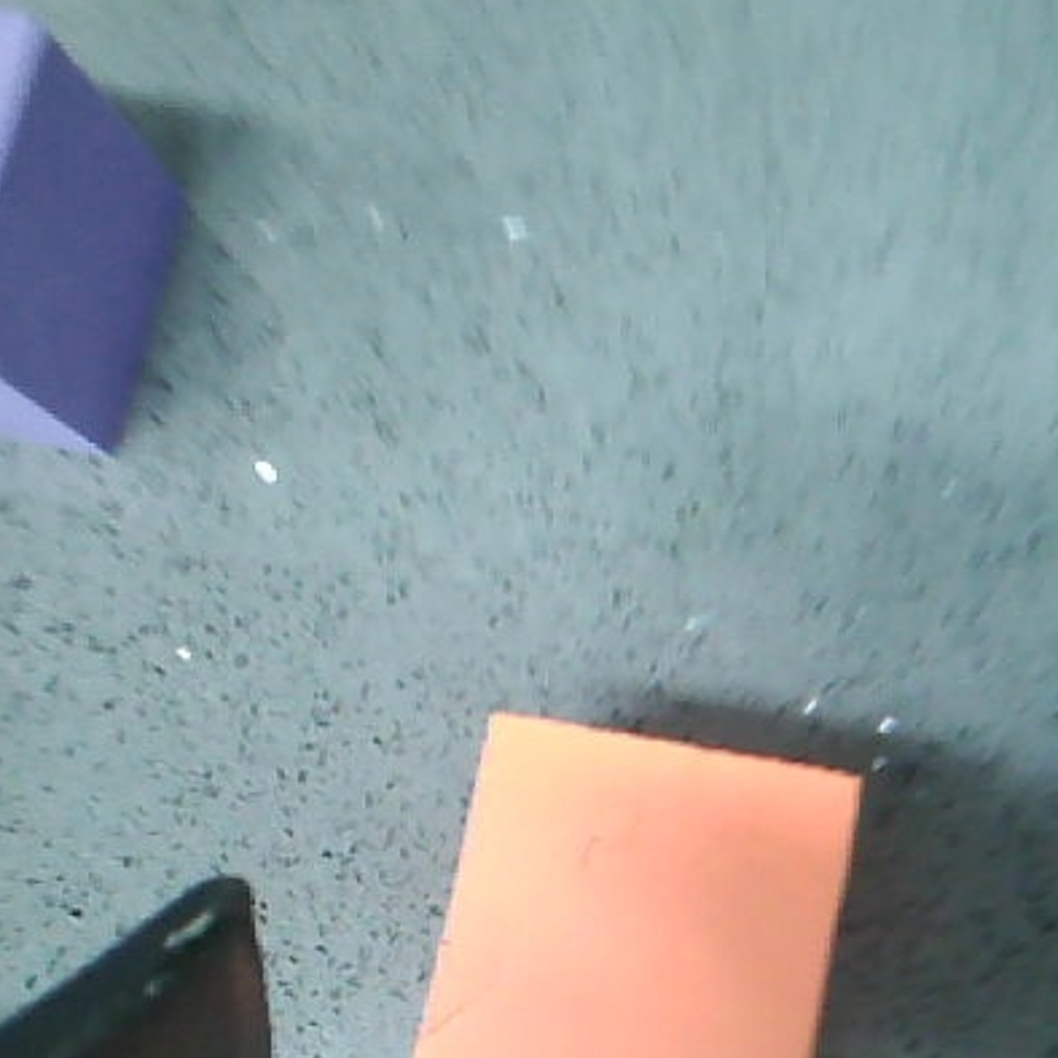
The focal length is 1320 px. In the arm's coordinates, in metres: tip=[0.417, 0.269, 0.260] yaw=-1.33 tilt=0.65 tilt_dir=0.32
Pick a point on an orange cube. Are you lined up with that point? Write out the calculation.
Orange cube: pixel (648, 890)
Spot straight below the gripper: (781, 978)
Error right in the picture ≈ -0.019 m
Error up in the picture ≈ 0.013 m
Picture right, in the arm's axes = (cos(yaw), sin(yaw)) = (cos(-1.33), sin(-1.33)) = (0.238, -0.971)
Picture up, in the arm's axes = (-sin(yaw), cos(yaw)) = (0.971, 0.238)
Move = error right × picture right + error up × picture up = -0.019 × (0.238, -0.971) + 0.013 × (0.971, 0.238) = (0.008, 0.022) m
New position = tip + move = (0.417, 0.269) + (0.008, 0.022) = (0.425, 0.291) m
Length of the move = √(0.008² + 0.022²) = 0.023 m
Lined up (within 0.02 m)? 0.023 ≥ 0.02, so no
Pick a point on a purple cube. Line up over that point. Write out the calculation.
Purple cube: pixel (20, 213)
Spot straight below the gripper: (781, 978)
Error right in the picture ≈ -0.128 m
Error up in the picture ≈ 0.131 m
Picture right, in the arm's axes = (cos(yaw), sin(yaw)) = (cos(-1.33), sin(-1.33)) = (0.238, -0.971)
Picture up, in the arm's axes = (-sin(yaw), cos(yaw)) = (0.971, 0.238)
Move = error right × picture right + error up × picture up = -0.128 × (0.238, -0.971) + 0.131 × (0.971, 0.238) = (0.097, 0.155) m
New position = tip + move = (0.417, 0.269) + (0.097, 0.155) = (0.514, 0.424) m
Length of the move = √(0.097² + 0.155²) = 0.183 m
Already lined up (within 0.02 m)? 0.183 ≥ 0.02, so no
